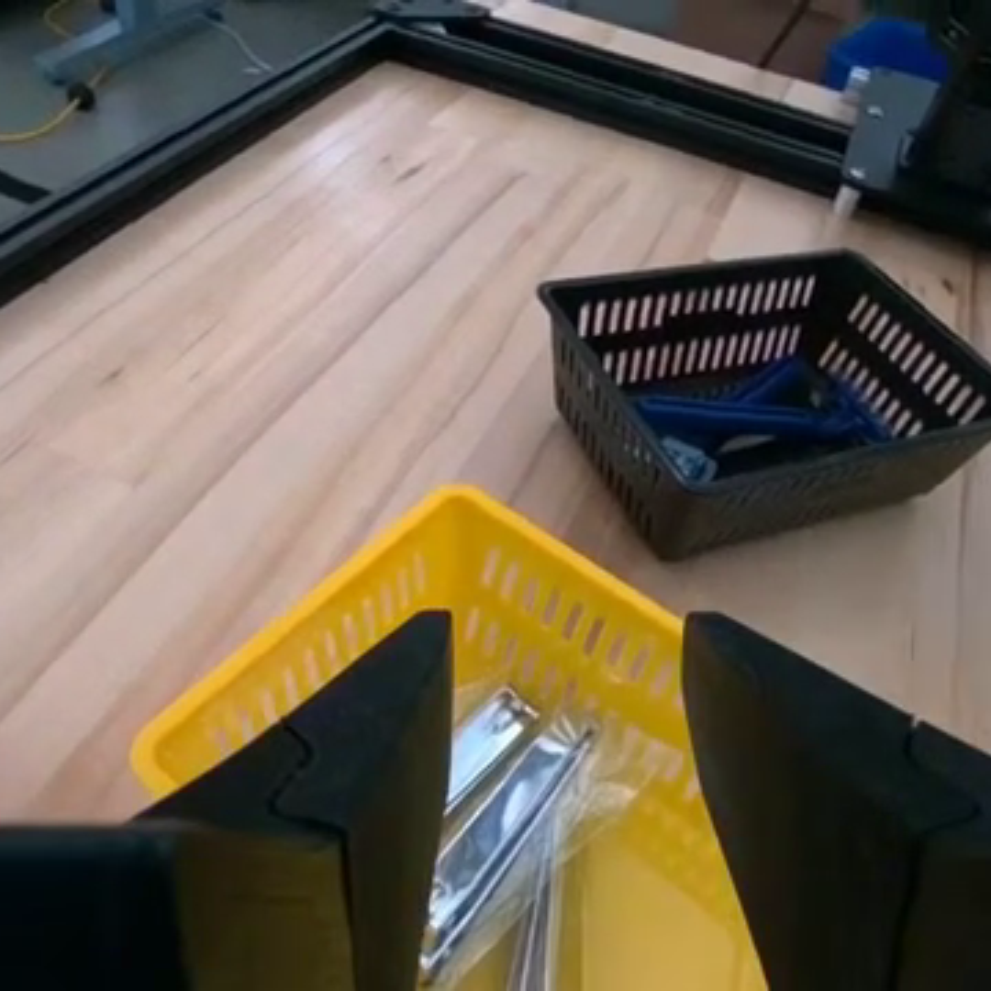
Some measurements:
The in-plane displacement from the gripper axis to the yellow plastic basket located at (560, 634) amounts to 0.8 cm right and 6.1 cm down.
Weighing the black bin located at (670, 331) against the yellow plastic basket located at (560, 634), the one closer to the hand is the yellow plastic basket.
